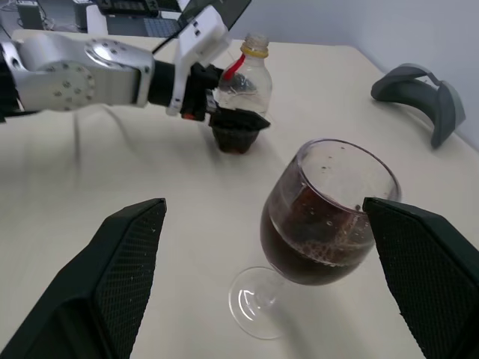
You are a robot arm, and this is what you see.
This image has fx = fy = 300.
distance from camera to the bottle located at (245, 86) - 334 mm
longest extent of the bottle located at (245, 86) - 82 mm
